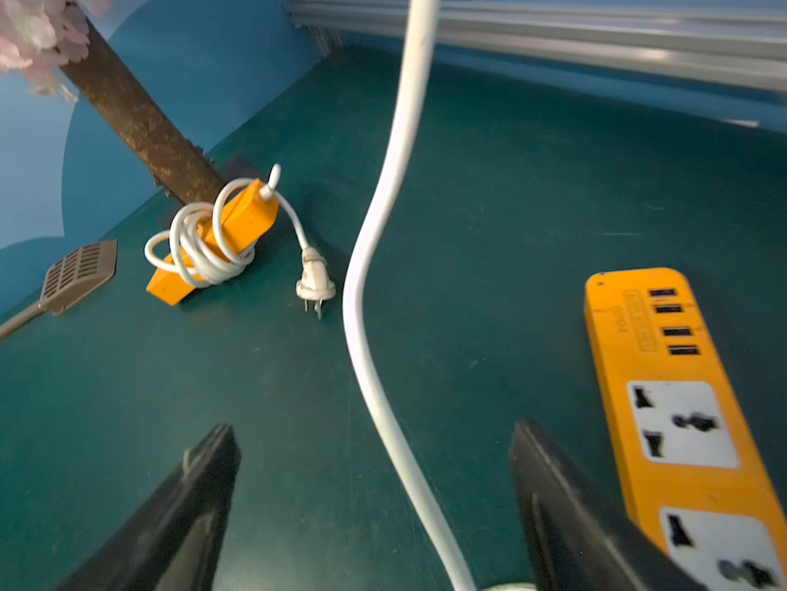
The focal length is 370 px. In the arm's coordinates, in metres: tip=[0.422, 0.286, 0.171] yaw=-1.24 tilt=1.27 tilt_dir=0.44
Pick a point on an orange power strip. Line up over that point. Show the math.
Orange power strip: pixel (699, 492)
Spot straight below the gripper: (467, 553)
Gap right in the image ≈ 0.105 m
Gap up in the image ≈ 0.010 m
Image right, in the arm's axes = (cos(yaw), sin(yaw)) = (cos(-1.24), sin(-1.24)) = (0.325, -0.946)
Image up, in the arm's axes = (-sin(yaw), cos(yaw)) = (0.946, 0.325)
Move = gap right × image right + gap up × image up = 0.105 × (0.325, -0.946) + 0.010 × (0.946, 0.325) = (0.044, -0.096) m
Goal = tip + move = (0.422, 0.286) + (0.044, -0.096) = (0.466, 0.190) m
Length of the move = √(0.044² + (-0.096)²) = 0.106 m
Lined up to begin with (within 0.02 m)? 0.106 ≥ 0.02, so no
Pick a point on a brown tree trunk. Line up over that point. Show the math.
Brown tree trunk: pixel (103, 78)
Spot straight below the gripper: (467, 553)
Gap right in the image ≈ -0.276 m
Gap up in the image ≈ 0.348 m
Image right, in the arm's axes = (cos(yaw), sin(yaw)) = (cos(-1.24), sin(-1.24)) = (0.325, -0.946)
Image up, in the arm's axes = (-sin(yaw), cos(yaw)) = (0.946, 0.325)
Move = gap right × image right + gap up × image up = -0.276 × (0.325, -0.946) + 0.348 × (0.946, 0.325) = (0.240, 0.374) m
Goal = tip + move = (0.422, 0.286) + (0.240, 0.374) = (0.662, 0.660) m
Length of the move = √(0.240² + 0.374²) = 0.444 m
Lined up to begin with (within 0.02 m)? 0.444 ≥ 0.02, so no
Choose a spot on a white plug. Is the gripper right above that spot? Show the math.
White plug: pixel (316, 288)
Spot straight below the gripper: (467, 553)
Gap right in the image ≈ -0.093 m
Gap up in the image ≈ 0.169 m
Image right, in the arm's axes = (cos(yaw), sin(yaw)) = (cos(-1.24), sin(-1.24)) = (0.325, -0.946)
Image up, in the arm's axes = (-sin(yaw), cos(yaw)) = (0.946, 0.325)
Move = gap right × image right + gap up × image up = -0.093 × (0.325, -0.946) + 0.169 × (0.946, 0.325) = (0.130, 0.143) m
Goal = tip + move = (0.422, 0.286) + (0.130, 0.143) = (0.552, 0.429) m
Length of the move = √(0.130² + 0.143²) = 0.193 m
Lined up (within 0.02 m)? 0.193 ≥ 0.02, so no
